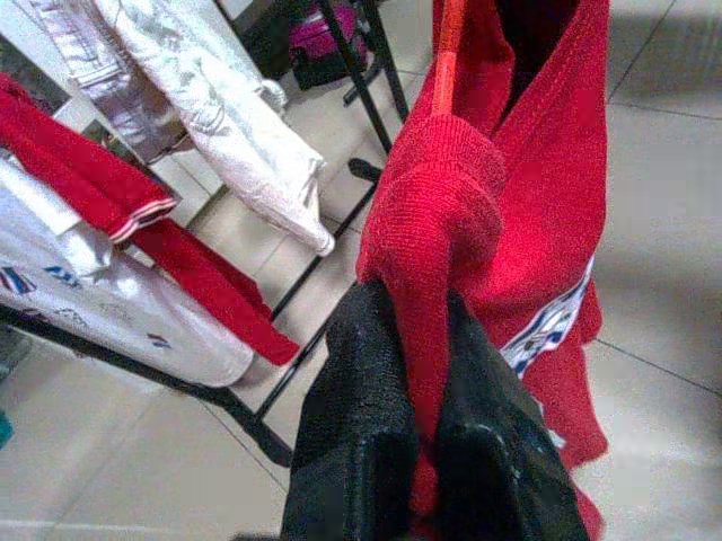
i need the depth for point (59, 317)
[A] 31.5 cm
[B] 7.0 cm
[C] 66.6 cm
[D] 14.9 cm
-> C
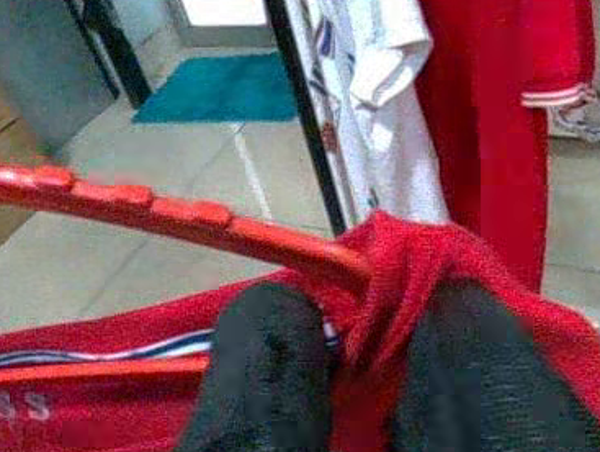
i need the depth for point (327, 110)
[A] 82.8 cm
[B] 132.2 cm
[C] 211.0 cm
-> A
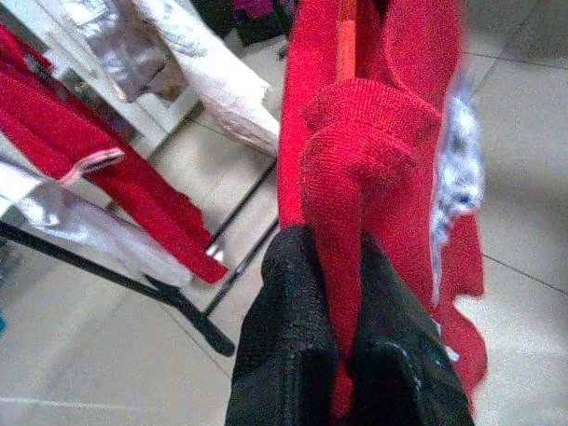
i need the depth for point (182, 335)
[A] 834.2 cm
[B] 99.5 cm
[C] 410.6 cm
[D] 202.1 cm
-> B
